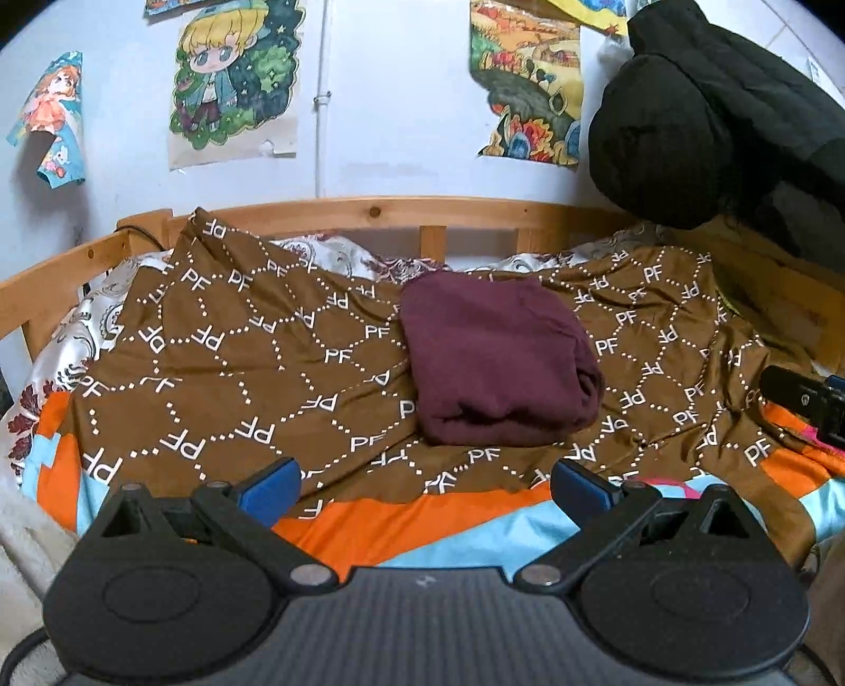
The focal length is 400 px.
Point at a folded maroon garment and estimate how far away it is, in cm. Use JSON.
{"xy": [497, 364], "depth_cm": 37.6}
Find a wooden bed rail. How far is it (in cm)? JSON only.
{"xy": [402, 211], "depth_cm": 64.6}
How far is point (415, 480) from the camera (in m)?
0.302
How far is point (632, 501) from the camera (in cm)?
8.3
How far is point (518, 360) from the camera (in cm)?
37.9
